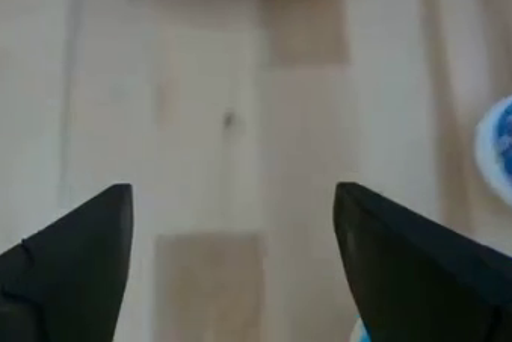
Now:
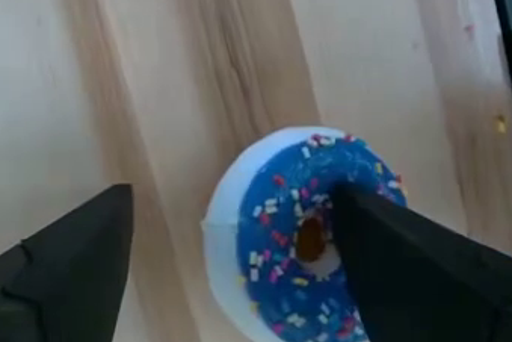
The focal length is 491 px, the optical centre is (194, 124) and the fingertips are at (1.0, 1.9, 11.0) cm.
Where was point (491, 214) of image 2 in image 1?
out of view
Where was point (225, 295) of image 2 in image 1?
[485, 165]
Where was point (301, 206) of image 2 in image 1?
out of view
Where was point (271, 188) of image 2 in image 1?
out of view
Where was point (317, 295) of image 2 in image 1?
out of view
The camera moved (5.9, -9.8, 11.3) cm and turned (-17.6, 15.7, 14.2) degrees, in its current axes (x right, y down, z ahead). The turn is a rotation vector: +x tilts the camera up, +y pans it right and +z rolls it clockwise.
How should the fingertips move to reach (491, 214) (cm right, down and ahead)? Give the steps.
Match in image 1: out of view, so can't triangulate
Estimated depth ≈ 12.1 cm
Right of the camera = (x − centre x) × depth ÷ focal length = (491 − 194) × 12.1 ÷ 491 = 7.3 cm
Down from the camera = (y − centre y) × depth ÷ focal length = (214 − 124) × 12.1 ÷ 491 = 2.2 cm
From the fingertips = (right, down, depth) − fingertips = (7.3, 2.2, 12.1) − (1.0, 1.9, 11.0) = (6.3, 0.3, 1.1) cm
Between the fingers? no
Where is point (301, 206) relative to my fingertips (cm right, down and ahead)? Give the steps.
Match in image 1: out of view, so can't triangulate
Estimated depth ≈ 9.8 cm
Right of the camera = (x − centre x) × depth ÷ focal length = (301 − 194) × 9.8 ÷ 491 = 2.1 cm
Down from the camera = (y − centre y) × depth ÷ focal length = (206 − 124) × 9.8 ÷ 491 = 1.6 cm
From the fingertips = (right, down, depth) − fingertips = (2.1, 1.6, 9.8) − (1.0, 1.9, 11.0) = (1.1, -0.3, -1.2) cm
Between the fingers? yes
